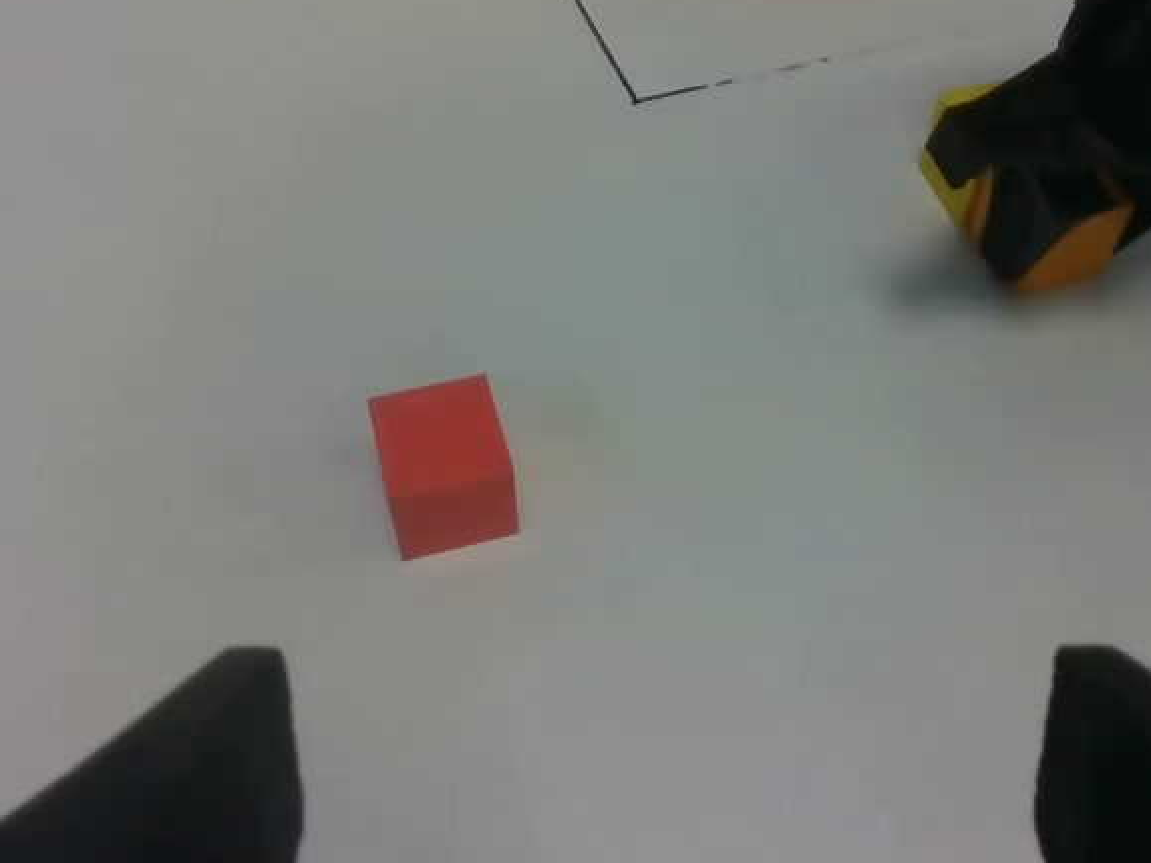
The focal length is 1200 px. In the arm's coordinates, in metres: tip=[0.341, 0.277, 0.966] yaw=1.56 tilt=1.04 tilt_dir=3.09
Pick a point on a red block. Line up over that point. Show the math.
Red block: at (440, 434)
Spot straight below the gripper: below the picture
Offset right in the picture: about -0.055 m
Offset up in the picture: about 0.169 m
Picture right, in the arm's axes = (cos(yaw), sin(yaw)) = (cos(1.56), sin(1.56)) = (0.011, 1.000)
Picture up, in the arm's axes = (-sin(yaw), cos(yaw)) = (-1.000, 0.011)
Move = offset right * picture right + offset up * picture up = -0.055 * (0.011, 1.000) + 0.169 * (-1.000, 0.011) = (-0.170, -0.053) m
Goal = tip + move = (0.341, 0.277) + (-0.170, -0.053) = (0.171, 0.224) m
Length of the move = sqrt((-0.170)^2 + (-0.053)^2) = 0.178 m
Lined up already (within 0.02 m)? 0.178 >= 0.02, so no
